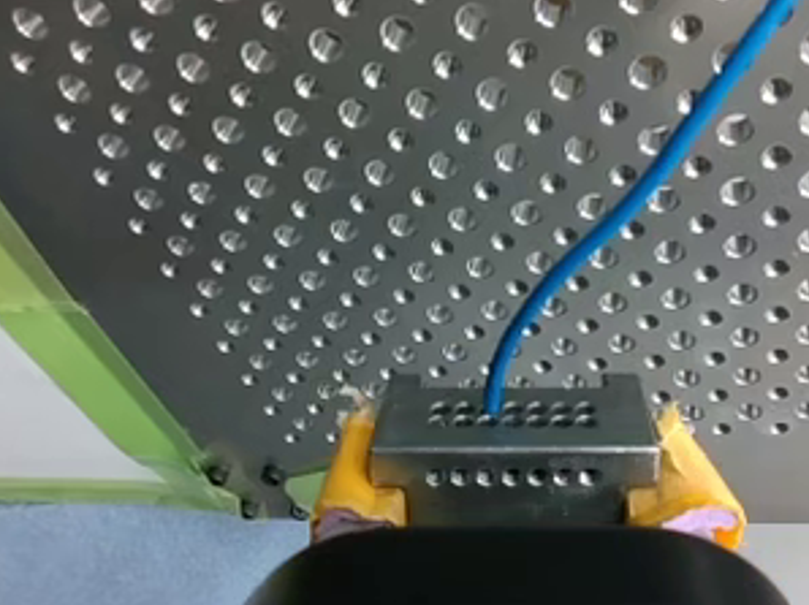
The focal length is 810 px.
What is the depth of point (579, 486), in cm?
11.5
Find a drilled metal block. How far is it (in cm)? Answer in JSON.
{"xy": [544, 462], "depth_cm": 11.3}
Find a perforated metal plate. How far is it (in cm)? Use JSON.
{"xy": [305, 161], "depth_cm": 24.5}
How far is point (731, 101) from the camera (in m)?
0.211
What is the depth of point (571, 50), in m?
0.206
